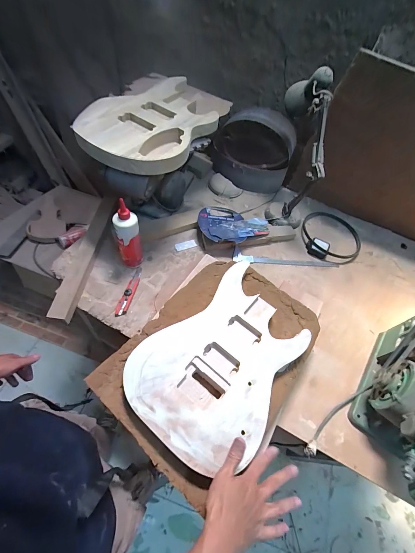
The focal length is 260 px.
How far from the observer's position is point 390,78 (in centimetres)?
69.7

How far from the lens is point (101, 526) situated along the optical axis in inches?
15.63

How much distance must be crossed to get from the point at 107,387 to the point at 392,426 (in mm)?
667

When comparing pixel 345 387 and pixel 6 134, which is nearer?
pixel 345 387

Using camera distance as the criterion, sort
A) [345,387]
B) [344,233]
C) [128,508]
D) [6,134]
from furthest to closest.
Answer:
[6,134] → [344,233] → [345,387] → [128,508]

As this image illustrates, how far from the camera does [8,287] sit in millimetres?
1424

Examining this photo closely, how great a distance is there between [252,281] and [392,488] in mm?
573

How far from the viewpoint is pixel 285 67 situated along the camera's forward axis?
0.91m

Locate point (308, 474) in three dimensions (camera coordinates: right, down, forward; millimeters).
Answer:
(463, 911, 1143)

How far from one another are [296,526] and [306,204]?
136.2 cm

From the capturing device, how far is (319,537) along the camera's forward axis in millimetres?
1015

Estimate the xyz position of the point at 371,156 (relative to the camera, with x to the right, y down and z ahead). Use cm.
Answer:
(57.3, -41.8, 88.9)

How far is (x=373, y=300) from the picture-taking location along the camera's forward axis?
845 millimetres

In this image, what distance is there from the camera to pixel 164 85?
0.84 meters

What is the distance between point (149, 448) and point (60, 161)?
4.899 feet

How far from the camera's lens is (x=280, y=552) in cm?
99.3

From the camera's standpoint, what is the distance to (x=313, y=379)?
693 millimetres

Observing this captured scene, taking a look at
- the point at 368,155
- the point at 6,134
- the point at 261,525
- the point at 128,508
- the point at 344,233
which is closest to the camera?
the point at 261,525

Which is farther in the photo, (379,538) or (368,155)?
(379,538)

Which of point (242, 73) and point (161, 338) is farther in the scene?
point (242, 73)

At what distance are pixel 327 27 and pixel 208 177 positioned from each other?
0.59 metres

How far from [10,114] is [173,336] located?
1377 mm

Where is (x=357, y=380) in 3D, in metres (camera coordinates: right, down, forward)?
(0.414, 0.289, 0.692)
